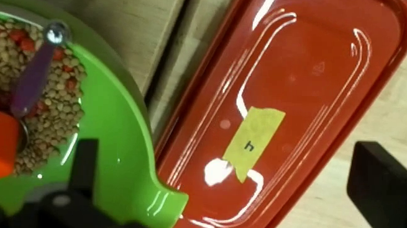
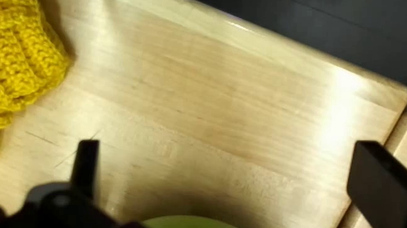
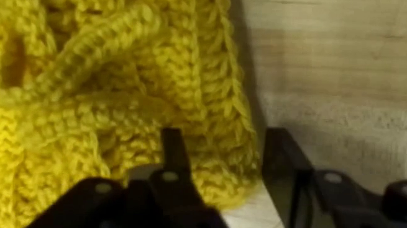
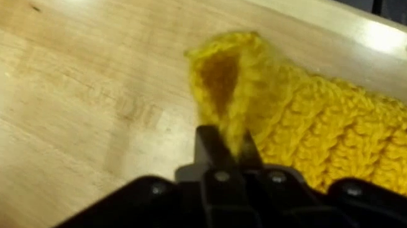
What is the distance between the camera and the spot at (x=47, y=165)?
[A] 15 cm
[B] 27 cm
B
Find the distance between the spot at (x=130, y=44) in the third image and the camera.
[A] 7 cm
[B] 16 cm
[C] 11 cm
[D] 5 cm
B
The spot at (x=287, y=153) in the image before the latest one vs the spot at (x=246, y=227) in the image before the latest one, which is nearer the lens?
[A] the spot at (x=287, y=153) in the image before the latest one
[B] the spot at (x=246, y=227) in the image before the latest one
A
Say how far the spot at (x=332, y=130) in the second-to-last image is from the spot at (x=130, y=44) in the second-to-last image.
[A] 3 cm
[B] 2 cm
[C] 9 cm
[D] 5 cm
C
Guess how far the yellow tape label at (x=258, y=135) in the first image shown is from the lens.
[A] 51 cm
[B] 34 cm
B
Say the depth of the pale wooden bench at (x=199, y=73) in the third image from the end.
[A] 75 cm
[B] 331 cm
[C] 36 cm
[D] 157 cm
C
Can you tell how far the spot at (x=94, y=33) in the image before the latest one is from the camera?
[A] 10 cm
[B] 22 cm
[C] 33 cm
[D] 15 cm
D
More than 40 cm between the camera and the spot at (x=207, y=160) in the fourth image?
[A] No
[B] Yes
A
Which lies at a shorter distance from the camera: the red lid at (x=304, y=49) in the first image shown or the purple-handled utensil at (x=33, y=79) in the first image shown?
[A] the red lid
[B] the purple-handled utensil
B
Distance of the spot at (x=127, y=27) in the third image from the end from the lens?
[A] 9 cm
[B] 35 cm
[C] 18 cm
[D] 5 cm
B
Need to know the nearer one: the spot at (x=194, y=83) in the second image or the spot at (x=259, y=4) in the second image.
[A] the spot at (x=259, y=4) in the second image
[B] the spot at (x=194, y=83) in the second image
B
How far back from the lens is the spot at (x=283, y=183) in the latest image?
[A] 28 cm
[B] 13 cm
B
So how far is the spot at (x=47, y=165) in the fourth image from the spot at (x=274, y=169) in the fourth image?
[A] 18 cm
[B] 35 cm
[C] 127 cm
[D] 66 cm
A
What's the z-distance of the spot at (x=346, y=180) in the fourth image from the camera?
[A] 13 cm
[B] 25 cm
A
